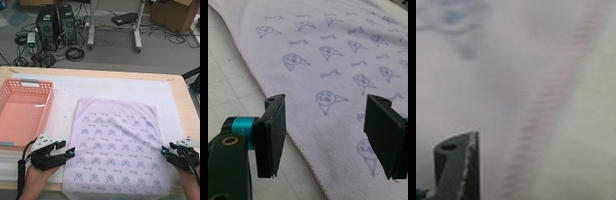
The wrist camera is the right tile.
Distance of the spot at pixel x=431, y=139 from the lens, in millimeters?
It's about 120 mm away.

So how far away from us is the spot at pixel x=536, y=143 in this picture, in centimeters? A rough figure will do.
Around 12 cm.

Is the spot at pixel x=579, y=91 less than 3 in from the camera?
nope

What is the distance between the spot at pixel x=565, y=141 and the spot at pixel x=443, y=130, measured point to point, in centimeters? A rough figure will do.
3 cm

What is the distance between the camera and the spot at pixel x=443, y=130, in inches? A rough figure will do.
I'd estimate 5 in.

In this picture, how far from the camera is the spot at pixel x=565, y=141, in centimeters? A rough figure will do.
12 cm from the camera.

